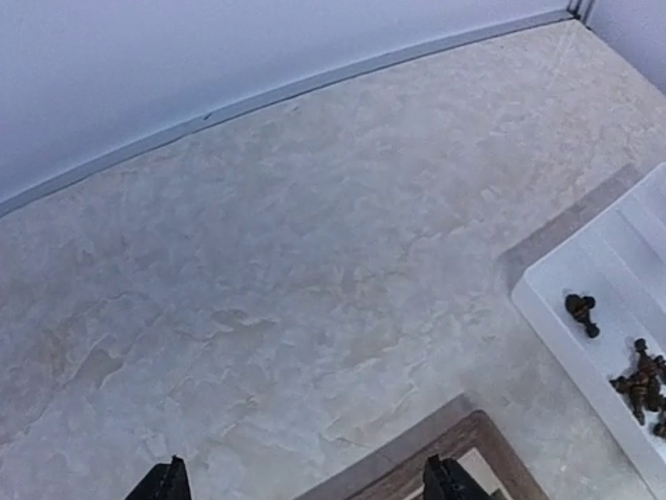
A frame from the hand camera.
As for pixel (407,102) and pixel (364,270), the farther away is pixel (407,102).
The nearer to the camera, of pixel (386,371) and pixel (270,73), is pixel (386,371).
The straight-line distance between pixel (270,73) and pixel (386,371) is 34.7 cm.
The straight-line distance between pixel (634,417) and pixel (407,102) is 38.0 cm.
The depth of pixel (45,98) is 38.9 cm.
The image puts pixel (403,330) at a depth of 37.8 cm.
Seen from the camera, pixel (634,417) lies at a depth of 31.0 cm.
